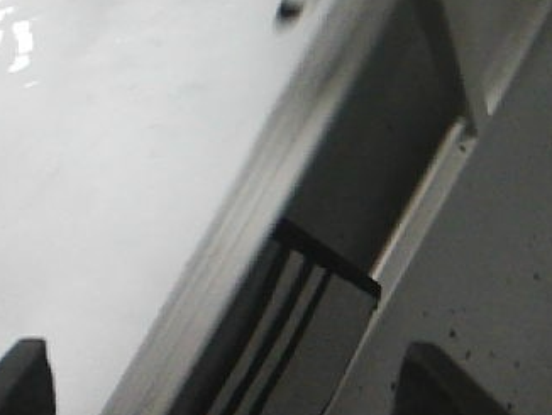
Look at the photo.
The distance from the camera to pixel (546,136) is 1.086m.
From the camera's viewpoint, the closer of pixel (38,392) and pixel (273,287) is pixel (38,392).
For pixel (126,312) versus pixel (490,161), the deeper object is pixel (490,161).
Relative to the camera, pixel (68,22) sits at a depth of 0.240m.
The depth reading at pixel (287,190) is 0.279m.
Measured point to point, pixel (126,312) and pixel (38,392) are 0.167m apart.
